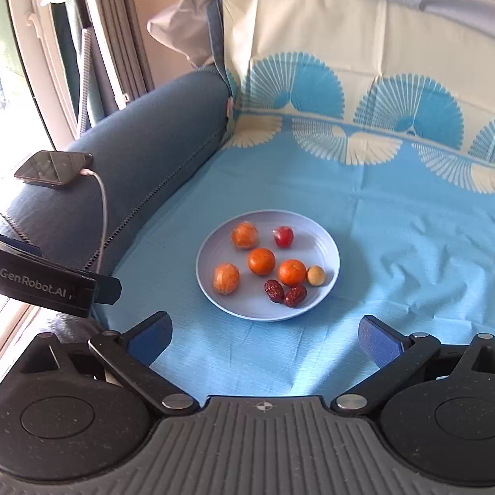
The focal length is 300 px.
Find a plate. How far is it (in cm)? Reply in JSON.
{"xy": [312, 247], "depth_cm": 42.7}
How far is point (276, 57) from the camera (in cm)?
59.9
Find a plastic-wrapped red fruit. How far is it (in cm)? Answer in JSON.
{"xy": [284, 236], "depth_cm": 42.6}
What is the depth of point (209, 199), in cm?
52.1
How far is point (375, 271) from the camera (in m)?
0.399
